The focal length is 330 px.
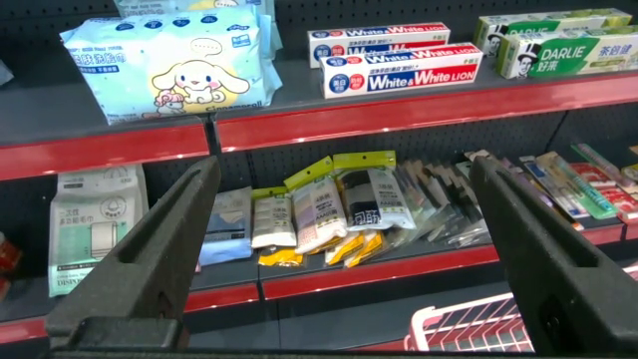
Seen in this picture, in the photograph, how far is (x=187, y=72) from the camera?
0.360m

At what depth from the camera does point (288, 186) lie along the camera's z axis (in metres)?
0.820

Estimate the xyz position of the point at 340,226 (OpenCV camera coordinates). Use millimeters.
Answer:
(50, 96, 673)

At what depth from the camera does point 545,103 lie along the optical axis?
44.9cm

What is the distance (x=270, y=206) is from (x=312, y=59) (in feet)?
1.304

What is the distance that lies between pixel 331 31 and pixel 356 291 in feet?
2.500

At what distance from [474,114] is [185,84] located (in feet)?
1.187

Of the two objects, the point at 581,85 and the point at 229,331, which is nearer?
the point at 581,85

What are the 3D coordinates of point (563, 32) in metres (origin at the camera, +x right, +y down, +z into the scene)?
(0.330, -0.196, 0.437)

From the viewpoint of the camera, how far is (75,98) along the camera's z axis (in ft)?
1.485

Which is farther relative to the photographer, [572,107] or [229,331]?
[229,331]

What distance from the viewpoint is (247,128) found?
0.405 meters

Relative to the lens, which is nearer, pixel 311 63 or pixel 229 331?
pixel 311 63

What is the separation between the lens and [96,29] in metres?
0.361

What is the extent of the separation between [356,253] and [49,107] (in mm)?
556

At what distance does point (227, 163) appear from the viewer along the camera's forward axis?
2.597ft

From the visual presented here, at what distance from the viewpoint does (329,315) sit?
96.9 cm

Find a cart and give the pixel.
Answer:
(469, 324)
